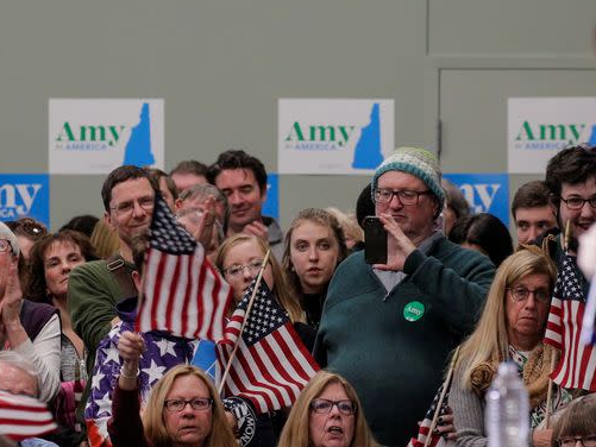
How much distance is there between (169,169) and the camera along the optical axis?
75.4 ft

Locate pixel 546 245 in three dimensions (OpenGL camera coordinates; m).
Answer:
(1.13, -0.10, -14.90)

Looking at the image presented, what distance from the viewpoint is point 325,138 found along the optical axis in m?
22.7

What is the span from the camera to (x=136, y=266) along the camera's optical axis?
14918 mm

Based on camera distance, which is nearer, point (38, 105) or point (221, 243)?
point (221, 243)

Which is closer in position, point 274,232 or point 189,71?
point 274,232

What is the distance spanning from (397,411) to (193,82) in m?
9.39

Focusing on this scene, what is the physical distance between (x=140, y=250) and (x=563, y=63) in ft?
28.7

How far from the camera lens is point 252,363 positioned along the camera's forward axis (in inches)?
572

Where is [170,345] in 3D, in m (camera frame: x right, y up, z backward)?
(-0.56, -0.54, -14.42)

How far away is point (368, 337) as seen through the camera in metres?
14.0

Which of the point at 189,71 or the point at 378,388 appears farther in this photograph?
the point at 189,71

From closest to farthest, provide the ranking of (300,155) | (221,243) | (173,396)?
(173,396) → (221,243) → (300,155)

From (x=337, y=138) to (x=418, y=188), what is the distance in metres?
8.62

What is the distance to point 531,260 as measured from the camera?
13.9 meters

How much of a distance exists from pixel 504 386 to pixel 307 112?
15662 millimetres

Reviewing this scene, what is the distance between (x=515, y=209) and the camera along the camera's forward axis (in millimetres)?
17558

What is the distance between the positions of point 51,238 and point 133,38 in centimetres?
650

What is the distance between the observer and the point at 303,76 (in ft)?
75.3

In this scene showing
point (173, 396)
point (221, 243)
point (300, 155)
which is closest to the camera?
point (173, 396)

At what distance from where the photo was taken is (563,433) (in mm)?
12349

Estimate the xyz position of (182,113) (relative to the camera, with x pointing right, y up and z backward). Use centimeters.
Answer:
(-82, 78, -2305)

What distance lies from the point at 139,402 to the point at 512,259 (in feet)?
5.69
